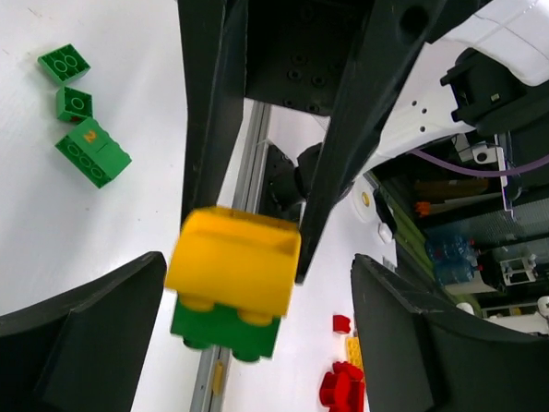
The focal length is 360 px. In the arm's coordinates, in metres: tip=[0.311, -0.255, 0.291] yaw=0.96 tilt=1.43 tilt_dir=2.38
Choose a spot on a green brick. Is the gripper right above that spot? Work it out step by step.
Green brick: pixel (225, 332)
Going straight down, the gripper lands at: (26, 337)
Offset right in the picture ~ -0.033 m, after correcting for the viewing angle (in raw pixels, the point is right of the landing spot)
Offset up in the picture ~ -0.035 m
Picture right, in the arm's axes = (cos(yaw), sin(yaw)) = (cos(0.96), sin(0.96)) = (0.574, 0.819)
Picture up, in the arm's axes = (-sin(yaw), cos(yaw)) = (-0.819, 0.574)
Move = offset right * picture right + offset up * picture up = -0.033 * (0.574, 0.819) + (-0.035) * (-0.819, 0.574) = (0.010, -0.047) m
New position = tip + move = (0.311, -0.255) + (0.010, -0.047) = (0.321, -0.302) m
Distance to move = sqrt(0.010**2 + (-0.047)**2) = 0.048 m
Lined up (within 0.02 m)? 0.048 >= 0.02, so no
